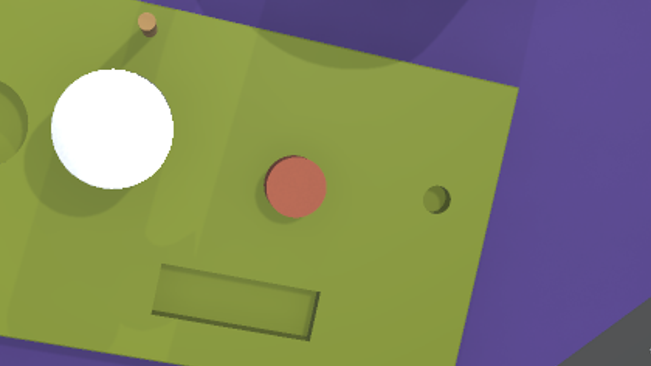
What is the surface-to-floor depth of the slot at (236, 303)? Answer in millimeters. about 5 mm
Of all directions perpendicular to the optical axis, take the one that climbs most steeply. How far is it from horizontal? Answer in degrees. about 12 degrees
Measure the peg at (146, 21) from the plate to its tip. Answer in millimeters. about 37 mm
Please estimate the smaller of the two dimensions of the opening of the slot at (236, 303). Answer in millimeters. about 16 mm
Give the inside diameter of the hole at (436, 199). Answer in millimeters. about 9 mm
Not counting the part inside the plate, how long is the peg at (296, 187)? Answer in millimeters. about 7 mm
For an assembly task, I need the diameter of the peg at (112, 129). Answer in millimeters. about 32 mm
